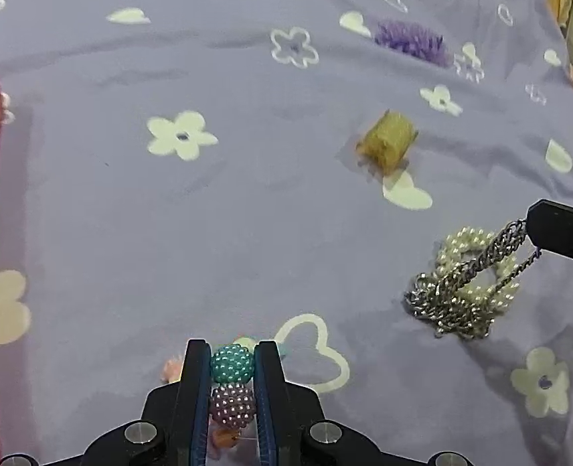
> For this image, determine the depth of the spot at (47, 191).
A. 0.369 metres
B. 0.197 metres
B
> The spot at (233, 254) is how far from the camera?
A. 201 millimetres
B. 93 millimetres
A
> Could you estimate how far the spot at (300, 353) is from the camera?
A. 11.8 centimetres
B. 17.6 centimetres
B
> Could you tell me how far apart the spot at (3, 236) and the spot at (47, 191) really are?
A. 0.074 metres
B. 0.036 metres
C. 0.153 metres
B
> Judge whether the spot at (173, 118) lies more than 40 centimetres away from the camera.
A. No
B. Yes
A
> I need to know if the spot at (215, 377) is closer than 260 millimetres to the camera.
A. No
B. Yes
B
